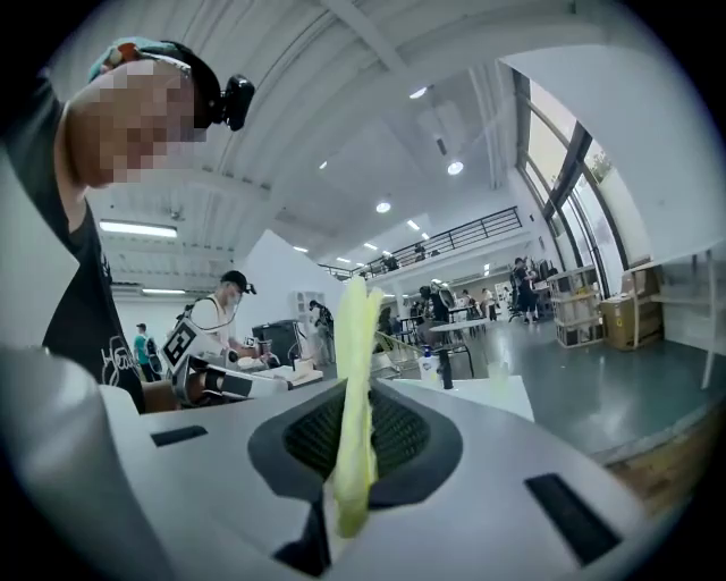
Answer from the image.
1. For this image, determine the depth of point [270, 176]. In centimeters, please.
162.0 cm.
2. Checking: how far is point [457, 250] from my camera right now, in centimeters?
510.8 cm.
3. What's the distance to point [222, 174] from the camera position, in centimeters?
135.3 cm.
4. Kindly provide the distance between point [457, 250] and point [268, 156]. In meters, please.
5.554 m.
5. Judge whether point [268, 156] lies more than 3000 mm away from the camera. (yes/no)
No.
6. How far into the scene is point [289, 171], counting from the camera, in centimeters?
156.8 cm.
